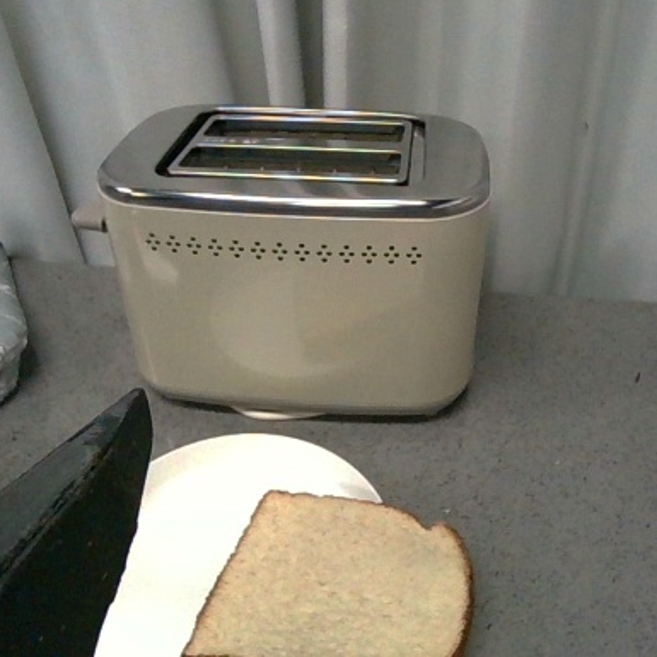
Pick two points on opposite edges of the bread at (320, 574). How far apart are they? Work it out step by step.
Real size ≈ 13.5 cm
Edge pixels: (220, 574), (471, 574)
Size in the image = 471 − 220 = 251 px
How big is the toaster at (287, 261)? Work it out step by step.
Real size ≈ 23.6 cm
Edge pixels: (115, 256), (482, 268)
Size in the image = √((482 − 115)² + (268 − 256)²) = 367 px
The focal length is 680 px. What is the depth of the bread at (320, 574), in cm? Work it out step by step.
Depth = focal length × real size / size in the image = 680 × 13.5 / 251 = 36.6 cm
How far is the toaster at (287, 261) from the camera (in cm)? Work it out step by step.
Depth = focal length × real size / size in the image = 680 × 23.6 / 367 = 43.7 cm
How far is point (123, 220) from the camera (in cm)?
41.7
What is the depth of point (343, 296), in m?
0.424
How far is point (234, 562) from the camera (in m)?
0.375
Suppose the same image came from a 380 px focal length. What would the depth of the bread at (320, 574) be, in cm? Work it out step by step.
Depth = focal length × real size / size in the image = 380 × 13.5 / 251 = 20.4 cm
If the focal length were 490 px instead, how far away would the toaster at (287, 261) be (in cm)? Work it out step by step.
Depth = focal length × real size / size in the image = 490 × 23.6 / 367 = 31.5 cm
